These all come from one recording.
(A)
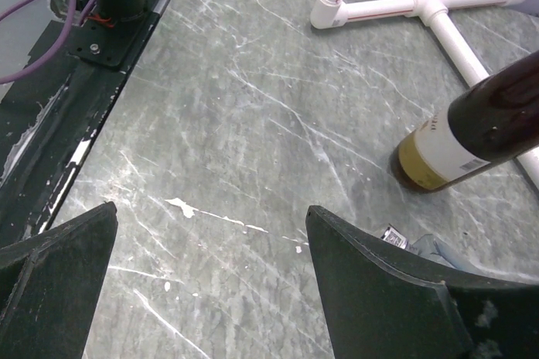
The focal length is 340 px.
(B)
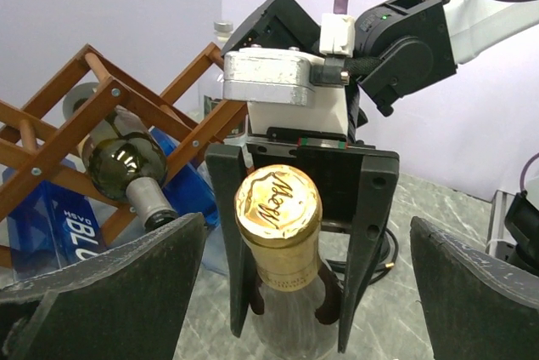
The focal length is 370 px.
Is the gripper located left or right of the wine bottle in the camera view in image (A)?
left
